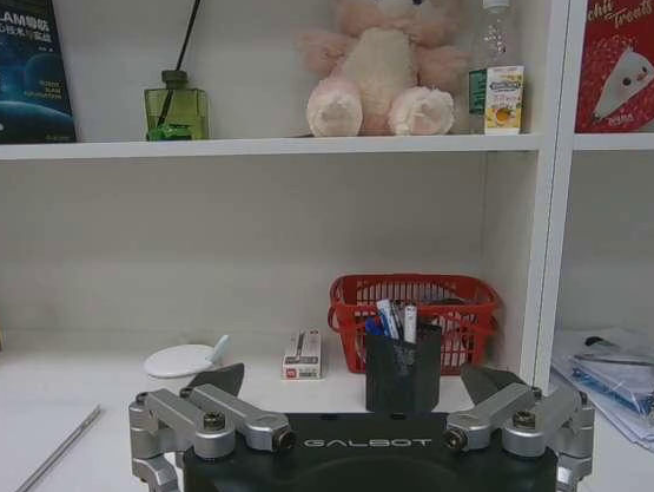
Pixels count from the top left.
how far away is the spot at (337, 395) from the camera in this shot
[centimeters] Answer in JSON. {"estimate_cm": 63.6}
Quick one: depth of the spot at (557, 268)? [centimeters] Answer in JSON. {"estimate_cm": 56.8}
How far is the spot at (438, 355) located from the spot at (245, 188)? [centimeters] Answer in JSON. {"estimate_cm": 44.2}
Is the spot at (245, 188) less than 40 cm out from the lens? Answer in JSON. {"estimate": false}
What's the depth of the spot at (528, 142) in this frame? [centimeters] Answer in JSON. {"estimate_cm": 54.2}
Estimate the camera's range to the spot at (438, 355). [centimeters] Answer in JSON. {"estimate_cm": 58.6}
